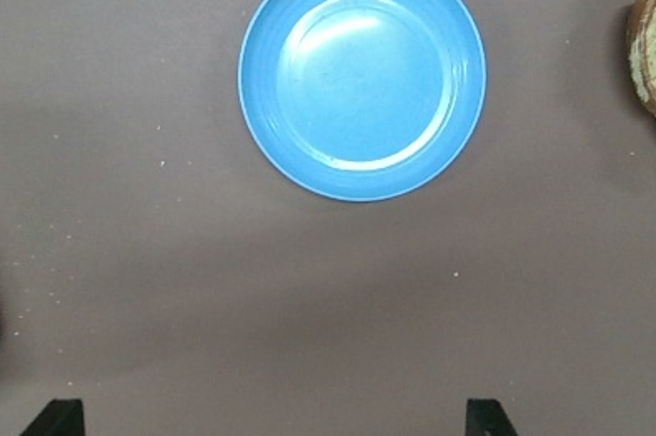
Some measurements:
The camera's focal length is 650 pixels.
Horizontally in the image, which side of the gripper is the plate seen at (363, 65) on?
right
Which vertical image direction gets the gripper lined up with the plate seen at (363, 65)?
up
